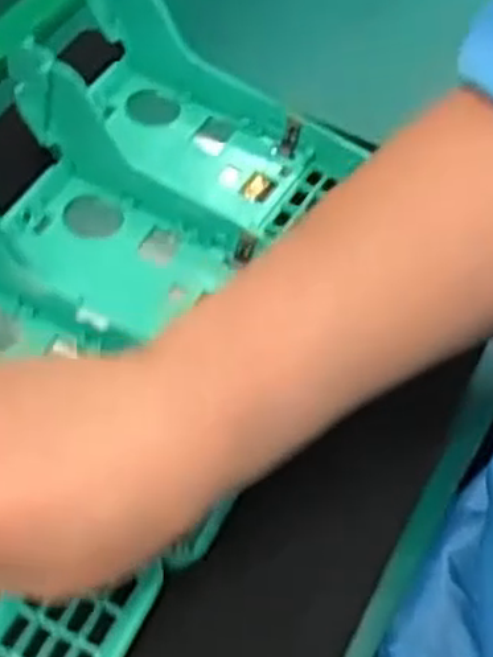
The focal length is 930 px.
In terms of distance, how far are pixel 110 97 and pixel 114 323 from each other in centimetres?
14.4

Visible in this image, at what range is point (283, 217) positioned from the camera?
441 mm

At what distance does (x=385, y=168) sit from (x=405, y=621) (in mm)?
180

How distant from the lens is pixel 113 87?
1.544 feet

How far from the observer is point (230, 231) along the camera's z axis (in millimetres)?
416

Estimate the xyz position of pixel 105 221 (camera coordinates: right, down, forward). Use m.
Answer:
(-0.065, -0.049, 0.422)

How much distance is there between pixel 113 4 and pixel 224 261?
0.466 ft

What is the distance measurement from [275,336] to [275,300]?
13mm

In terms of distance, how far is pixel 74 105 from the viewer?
0.402 m

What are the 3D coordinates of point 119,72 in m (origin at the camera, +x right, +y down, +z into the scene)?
(-0.065, -0.130, 0.475)

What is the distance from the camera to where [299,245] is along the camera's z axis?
298 mm

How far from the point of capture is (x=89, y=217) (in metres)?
0.421

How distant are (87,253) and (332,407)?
16.1 cm

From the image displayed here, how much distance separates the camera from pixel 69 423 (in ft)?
0.873

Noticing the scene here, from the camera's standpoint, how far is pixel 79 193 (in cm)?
42.7

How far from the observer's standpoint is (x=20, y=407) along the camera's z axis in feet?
0.858

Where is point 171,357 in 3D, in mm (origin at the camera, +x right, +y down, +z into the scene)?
(-24, 9, 288)
